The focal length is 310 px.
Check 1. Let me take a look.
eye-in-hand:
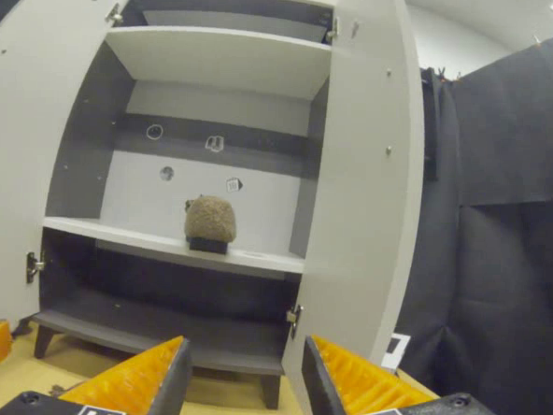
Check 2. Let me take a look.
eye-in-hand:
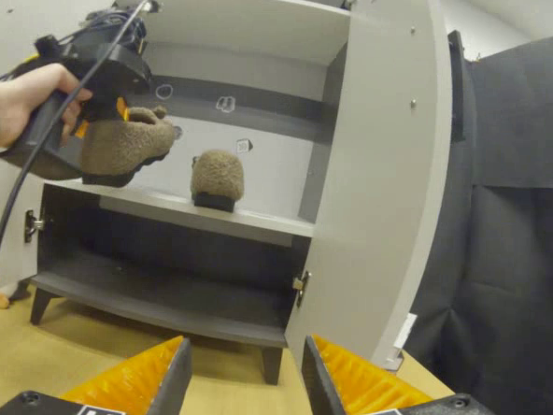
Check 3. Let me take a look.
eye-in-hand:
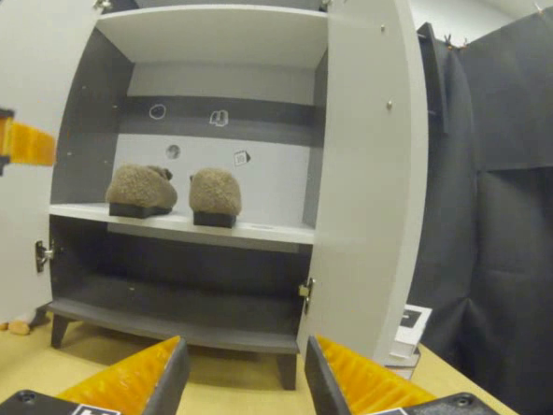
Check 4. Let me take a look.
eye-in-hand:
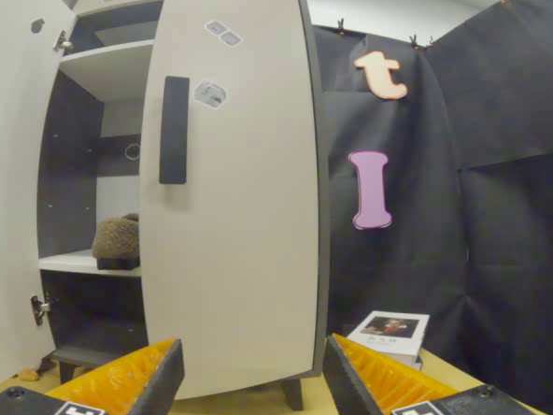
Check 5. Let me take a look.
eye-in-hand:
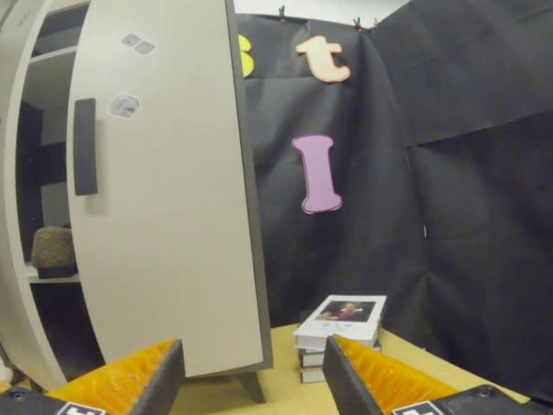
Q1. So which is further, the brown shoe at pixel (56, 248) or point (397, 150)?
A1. point (397, 150)

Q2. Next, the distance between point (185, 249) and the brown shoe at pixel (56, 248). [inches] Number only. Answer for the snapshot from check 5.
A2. 7.8

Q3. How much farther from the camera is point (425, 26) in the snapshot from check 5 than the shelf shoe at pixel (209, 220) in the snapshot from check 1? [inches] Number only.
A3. 18.7

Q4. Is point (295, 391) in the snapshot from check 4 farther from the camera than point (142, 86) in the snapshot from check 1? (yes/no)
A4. No

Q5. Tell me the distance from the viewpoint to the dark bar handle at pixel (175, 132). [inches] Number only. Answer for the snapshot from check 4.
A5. 14.3

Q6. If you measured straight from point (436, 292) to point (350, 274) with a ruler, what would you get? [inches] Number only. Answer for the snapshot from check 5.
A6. 17.1

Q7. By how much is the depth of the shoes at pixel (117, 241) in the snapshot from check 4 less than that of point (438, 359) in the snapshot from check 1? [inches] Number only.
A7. 26.1

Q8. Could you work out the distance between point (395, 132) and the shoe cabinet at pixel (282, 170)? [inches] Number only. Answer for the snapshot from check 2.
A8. 18.2

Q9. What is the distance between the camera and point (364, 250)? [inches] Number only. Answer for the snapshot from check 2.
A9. 10.8

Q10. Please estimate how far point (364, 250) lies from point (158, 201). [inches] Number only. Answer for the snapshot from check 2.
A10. 11.5

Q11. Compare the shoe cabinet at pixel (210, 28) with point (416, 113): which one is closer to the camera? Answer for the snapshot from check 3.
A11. point (416, 113)

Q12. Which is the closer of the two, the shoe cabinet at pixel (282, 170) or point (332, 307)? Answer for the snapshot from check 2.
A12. point (332, 307)

